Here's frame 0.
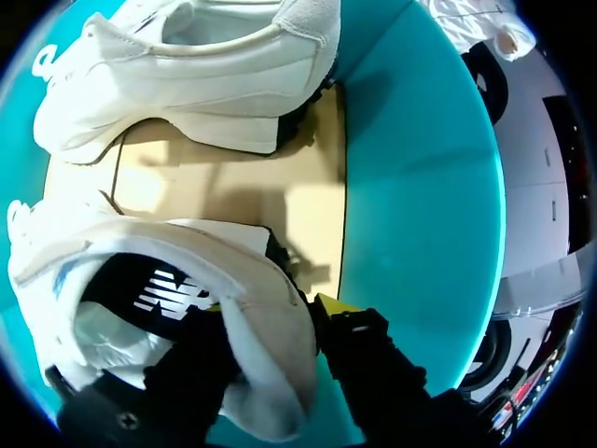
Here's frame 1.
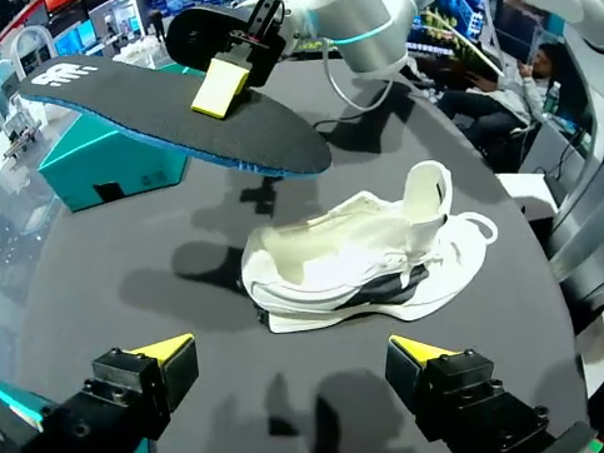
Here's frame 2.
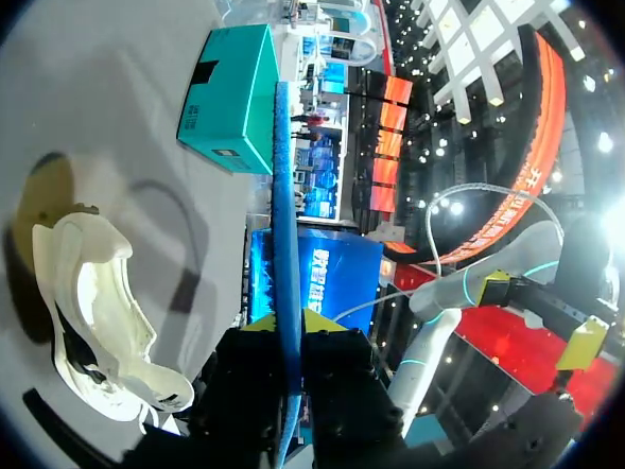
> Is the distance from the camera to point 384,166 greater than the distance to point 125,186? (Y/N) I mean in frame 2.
Y
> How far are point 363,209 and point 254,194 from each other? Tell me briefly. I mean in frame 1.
The distance of point 363,209 from point 254,194 is about 0.215 meters.
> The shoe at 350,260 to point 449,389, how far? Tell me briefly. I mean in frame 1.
The estimated distance from point 449,389 to the shoe at 350,260 is 0.210 meters.
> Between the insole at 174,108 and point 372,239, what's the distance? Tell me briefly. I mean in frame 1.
Taking depth into account, the insole at 174,108 and point 372,239 are 0.220 meters apart.
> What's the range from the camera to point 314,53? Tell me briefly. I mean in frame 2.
The depth of point 314,53 is 4.603 meters.
